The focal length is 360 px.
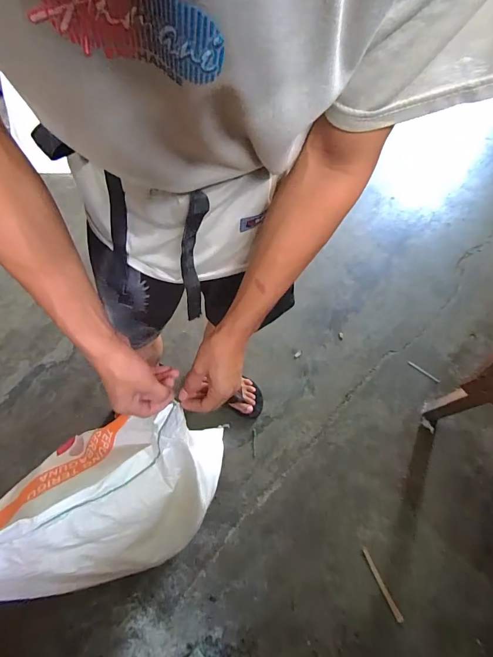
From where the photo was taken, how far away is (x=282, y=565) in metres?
0.942

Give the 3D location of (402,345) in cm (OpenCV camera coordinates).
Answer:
(54.7, 5.8, 124.1)

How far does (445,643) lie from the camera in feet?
2.993

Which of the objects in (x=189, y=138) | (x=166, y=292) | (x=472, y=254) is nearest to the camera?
(x=189, y=138)

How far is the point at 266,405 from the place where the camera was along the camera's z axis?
112.5cm

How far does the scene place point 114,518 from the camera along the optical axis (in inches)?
19.87

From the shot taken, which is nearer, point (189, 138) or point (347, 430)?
point (189, 138)

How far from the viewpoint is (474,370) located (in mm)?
1236

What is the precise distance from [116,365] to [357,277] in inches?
45.40

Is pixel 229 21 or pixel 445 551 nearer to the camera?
pixel 229 21

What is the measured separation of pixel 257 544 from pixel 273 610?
0.151 metres

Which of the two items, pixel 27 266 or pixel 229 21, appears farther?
pixel 27 266

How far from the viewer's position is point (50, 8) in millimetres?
164

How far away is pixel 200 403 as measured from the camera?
0.452 m

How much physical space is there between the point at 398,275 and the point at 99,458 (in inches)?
47.98

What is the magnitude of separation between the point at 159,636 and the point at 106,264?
921 millimetres

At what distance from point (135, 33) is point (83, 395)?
1.089 meters

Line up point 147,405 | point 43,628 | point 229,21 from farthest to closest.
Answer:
point 43,628 > point 147,405 > point 229,21

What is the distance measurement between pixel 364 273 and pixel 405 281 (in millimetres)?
155

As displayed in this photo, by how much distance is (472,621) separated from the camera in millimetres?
932

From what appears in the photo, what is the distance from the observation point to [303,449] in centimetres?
108.1

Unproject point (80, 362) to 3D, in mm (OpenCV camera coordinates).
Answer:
(-536, 109, 1145)

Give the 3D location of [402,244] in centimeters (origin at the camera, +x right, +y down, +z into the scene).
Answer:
(63.9, -34.4, 145.2)
